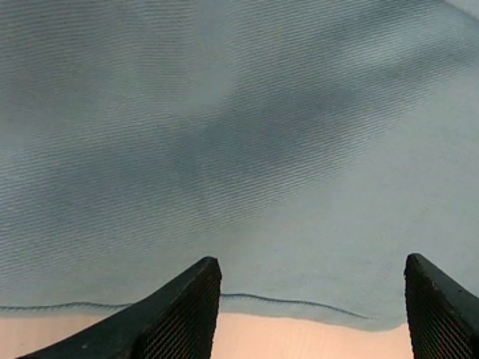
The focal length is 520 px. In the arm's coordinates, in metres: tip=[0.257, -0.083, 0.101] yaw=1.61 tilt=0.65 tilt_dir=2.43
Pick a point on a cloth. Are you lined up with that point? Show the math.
Cloth: at (141, 80)
Spot straight below the gripper: (213, 171)
Error right in the image ≈ -0.024 m
Error up in the image ≈ 0.041 m
Image right, in the arm's axes = (cos(yaw), sin(yaw)) = (cos(1.61), sin(1.61)) = (-0.039, 0.999)
Image up, in the arm's axes = (-sin(yaw), cos(yaw)) = (-0.999, -0.039)
Move = error right · image right + error up · image up = -0.024 · (-0.039, 0.999) + 0.041 · (-0.999, -0.039) = (-0.040, -0.026) m
Goal = tip + move = (0.257, -0.083) + (-0.040, -0.026) = (0.217, -0.109) m
Distance to move = √((-0.040)² + (-0.026)²) = 0.048 m
Lined up (within 0.02 m)? 0.048 ≥ 0.02, so no
